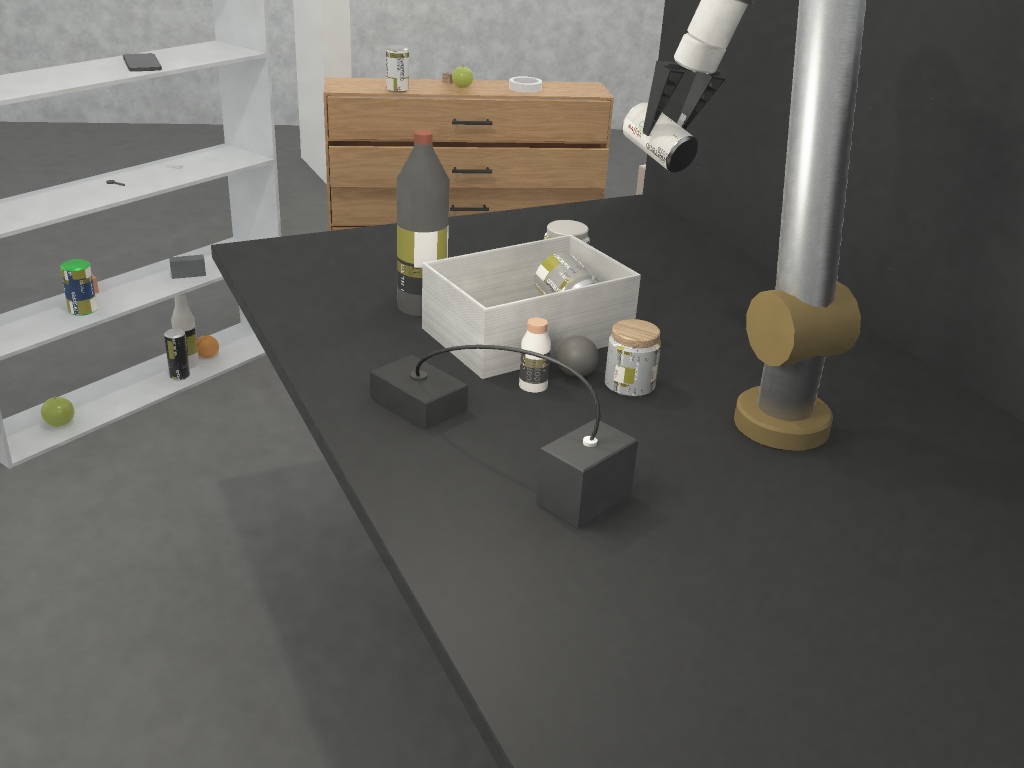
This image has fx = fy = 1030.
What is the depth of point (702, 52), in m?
1.590
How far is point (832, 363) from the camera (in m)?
1.725
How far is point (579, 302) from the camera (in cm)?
166.0
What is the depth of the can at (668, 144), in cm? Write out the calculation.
Physical span: about 13.4 cm
Opposite edges: (627, 113), (691, 161)
Span in pixels = sqrt((691 - 627)^2 + (161 - 113)^2) = 80 px
Distance from the camera = focal length * physical span / span in pixels = 1030 * 13.4 / 80 = 172.5 cm
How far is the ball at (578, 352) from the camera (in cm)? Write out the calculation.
Physical span: about 6.2 cm
Opposite edges: (562, 342), (596, 363)
Span in pixels = sqrt((596 - 562)^2 + (363 - 342)^2) = 40 px
Distance from the camera = focal length * physical span / span in pixels = 1030 * 6.2 / 40 = 159.7 cm
